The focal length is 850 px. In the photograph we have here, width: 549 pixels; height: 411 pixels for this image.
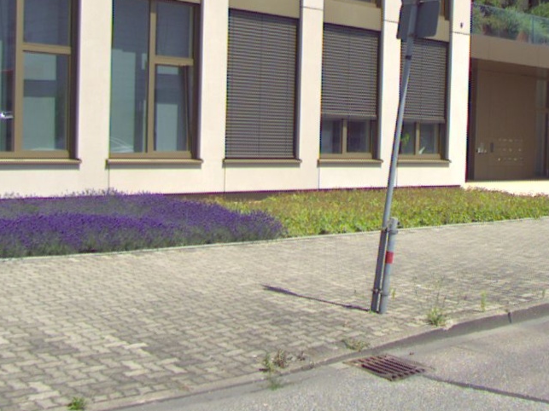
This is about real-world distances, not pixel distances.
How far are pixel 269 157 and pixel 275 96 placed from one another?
125cm

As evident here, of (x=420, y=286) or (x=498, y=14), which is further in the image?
(x=498, y=14)

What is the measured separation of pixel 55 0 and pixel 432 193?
8.78m

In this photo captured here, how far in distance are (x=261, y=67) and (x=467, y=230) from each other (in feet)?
18.8

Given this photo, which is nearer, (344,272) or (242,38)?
(344,272)

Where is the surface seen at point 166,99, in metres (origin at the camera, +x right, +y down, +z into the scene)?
(-2.16, -2.04, 16.74)

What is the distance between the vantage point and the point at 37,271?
30.0 ft

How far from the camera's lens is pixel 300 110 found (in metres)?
18.4

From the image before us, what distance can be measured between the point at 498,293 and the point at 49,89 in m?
9.30

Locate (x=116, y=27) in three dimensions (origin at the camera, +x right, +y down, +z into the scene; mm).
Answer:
(-2981, -3223, 15770)

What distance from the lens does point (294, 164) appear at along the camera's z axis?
60.1ft

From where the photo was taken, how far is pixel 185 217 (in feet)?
41.0

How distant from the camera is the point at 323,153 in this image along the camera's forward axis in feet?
63.1

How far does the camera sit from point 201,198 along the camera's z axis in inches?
594

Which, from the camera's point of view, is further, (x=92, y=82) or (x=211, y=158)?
(x=211, y=158)

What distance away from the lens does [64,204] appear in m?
13.6

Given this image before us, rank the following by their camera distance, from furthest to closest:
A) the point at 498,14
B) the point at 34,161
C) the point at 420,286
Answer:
the point at 498,14 > the point at 34,161 > the point at 420,286

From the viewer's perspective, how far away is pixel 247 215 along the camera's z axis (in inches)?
486

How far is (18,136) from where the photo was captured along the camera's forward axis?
14.3m

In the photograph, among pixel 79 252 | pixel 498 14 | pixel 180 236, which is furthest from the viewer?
pixel 498 14

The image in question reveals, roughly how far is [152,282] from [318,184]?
10252 mm

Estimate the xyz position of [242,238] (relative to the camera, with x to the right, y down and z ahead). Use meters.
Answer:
(-0.46, 0.45, 12.14)

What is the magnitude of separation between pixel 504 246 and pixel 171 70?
291 inches
